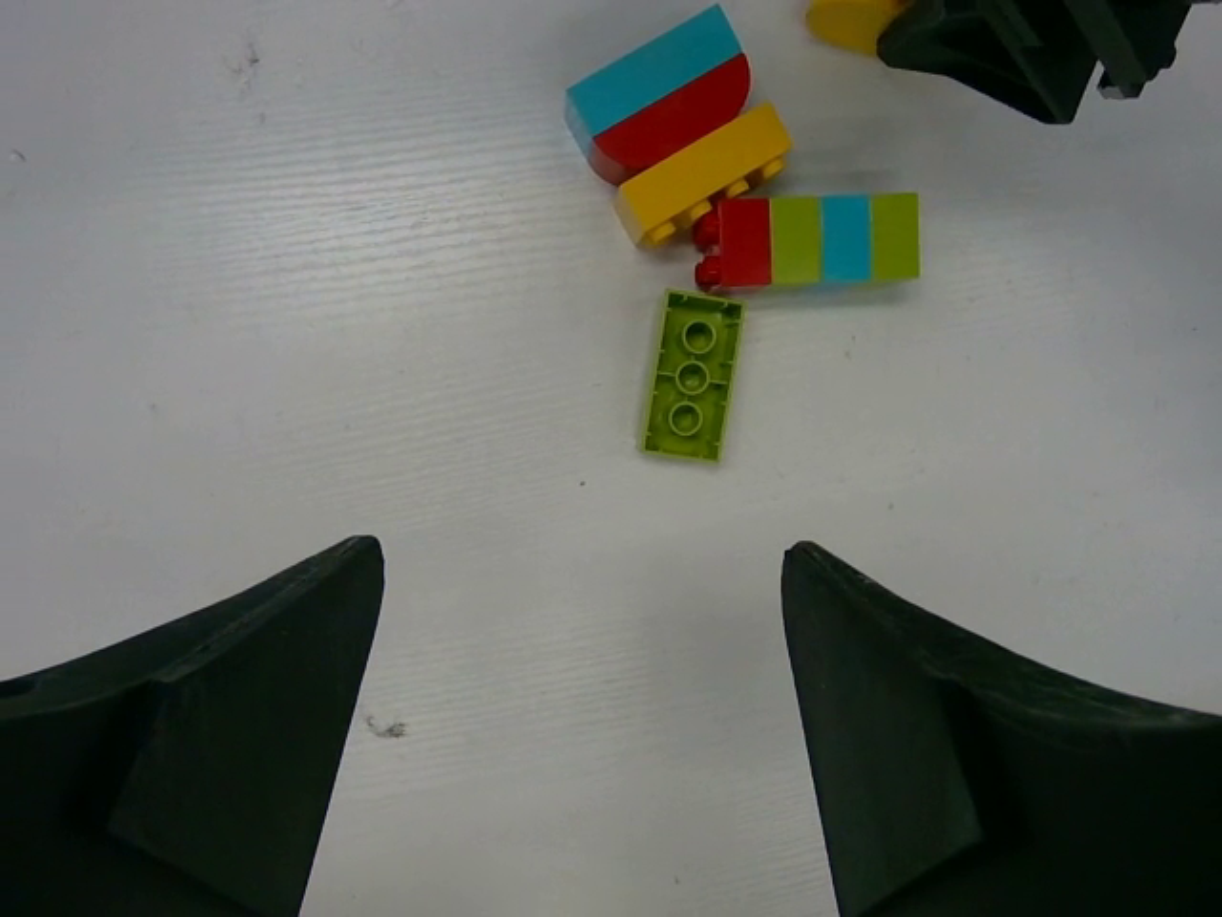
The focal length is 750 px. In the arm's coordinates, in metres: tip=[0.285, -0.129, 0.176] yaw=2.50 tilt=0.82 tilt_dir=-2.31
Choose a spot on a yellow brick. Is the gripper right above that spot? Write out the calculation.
Yellow brick: at (659, 201)
Where the gripper would land: (550, 486)
Gap right in the image ~ 0.038 m
Gap up in the image ~ 0.106 m
Image right, in the arm's axes = (cos(yaw), sin(yaw)) = (cos(2.50), sin(2.50)) = (-0.801, 0.598)
Image up, in the arm's axes = (-sin(yaw), cos(yaw)) = (-0.598, -0.801)
Move = gap right * image right + gap up * image up = 0.038 * (-0.801, 0.598) + 0.106 * (-0.598, -0.801) = (-0.094, -0.062) m
Goal = tip + move = (0.285, -0.129) + (-0.094, -0.062) = (0.191, -0.191) m
Distance to move = sqrt((-0.094)**2 + (-0.062)**2) = 0.113 m
Lined up (within 0.02 m)? 0.113 >= 0.02, so no
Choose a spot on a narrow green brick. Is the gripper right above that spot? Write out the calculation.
Narrow green brick: at (892, 211)
Where the gripper would land: (550, 486)
Gap right in the image ~ 0.125 m
Gap up in the image ~ 0.106 m
Image right, in the arm's axes = (cos(yaw), sin(yaw)) = (cos(2.50), sin(2.50)) = (-0.801, 0.598)
Image up, in the arm's axes = (-sin(yaw), cos(yaw)) = (-0.598, -0.801)
Move = gap right * image right + gap up * image up = 0.125 * (-0.801, 0.598) + 0.106 * (-0.598, -0.801) = (-0.164, -0.010) m
Goal = tip + move = (0.285, -0.129) + (-0.164, -0.010) = (0.121, -0.139) m
Distance to move = sqrt((-0.164)**2 + (-0.010)**2) = 0.164 m
Lined up (within 0.02 m)? 0.164 >= 0.02, so no
